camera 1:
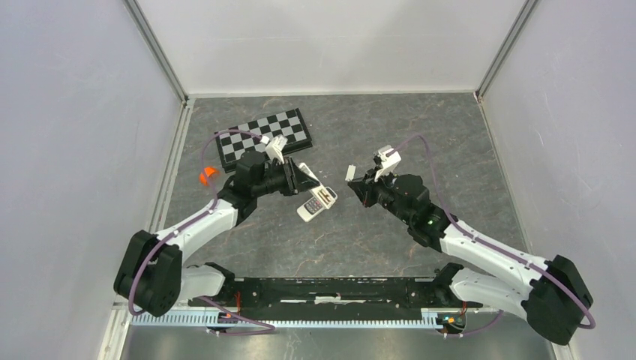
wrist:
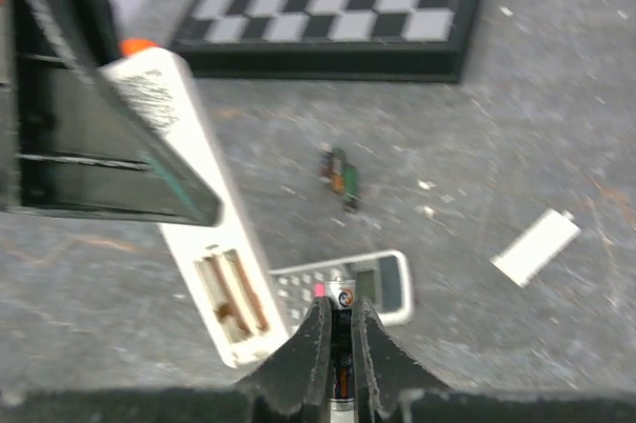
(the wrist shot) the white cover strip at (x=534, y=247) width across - 3 cm
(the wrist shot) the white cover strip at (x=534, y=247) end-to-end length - 7 cm
